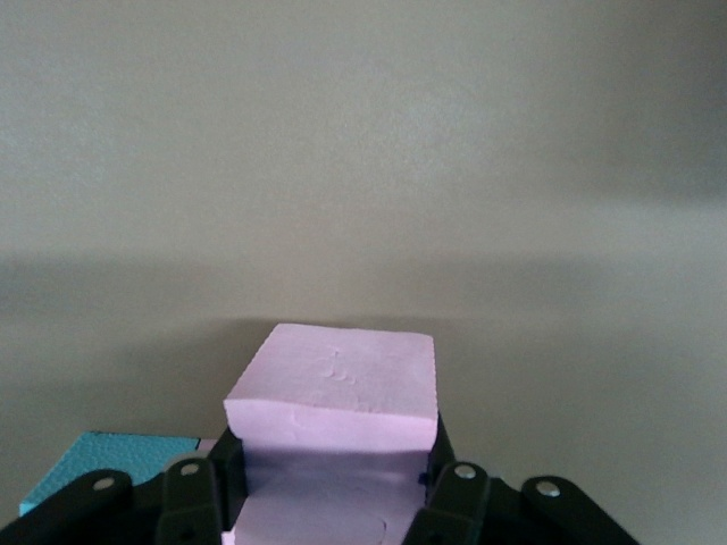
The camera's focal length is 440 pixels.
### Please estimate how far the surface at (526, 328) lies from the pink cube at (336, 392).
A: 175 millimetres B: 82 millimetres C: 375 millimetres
A

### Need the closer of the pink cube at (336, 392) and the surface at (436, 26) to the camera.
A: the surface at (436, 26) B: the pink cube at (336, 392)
B

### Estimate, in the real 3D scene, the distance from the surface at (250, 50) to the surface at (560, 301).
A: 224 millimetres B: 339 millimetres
A

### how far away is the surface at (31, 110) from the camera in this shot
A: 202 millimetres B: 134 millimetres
A

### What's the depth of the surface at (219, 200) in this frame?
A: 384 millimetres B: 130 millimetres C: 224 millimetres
C

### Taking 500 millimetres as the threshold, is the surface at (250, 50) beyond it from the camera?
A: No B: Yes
A

